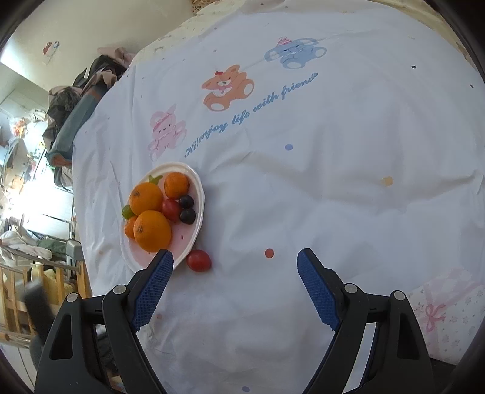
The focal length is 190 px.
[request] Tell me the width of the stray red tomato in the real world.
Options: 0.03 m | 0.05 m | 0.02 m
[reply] 0.03 m
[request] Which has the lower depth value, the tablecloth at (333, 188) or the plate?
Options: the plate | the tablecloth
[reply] the tablecloth
